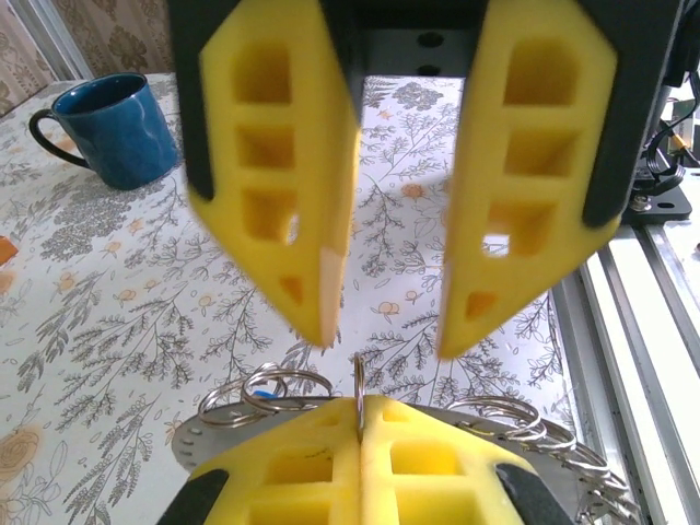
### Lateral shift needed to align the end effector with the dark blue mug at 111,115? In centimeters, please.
I'd say 21.8 centimeters to the left.

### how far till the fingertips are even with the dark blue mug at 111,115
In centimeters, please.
I'd say 32.3 centimeters.

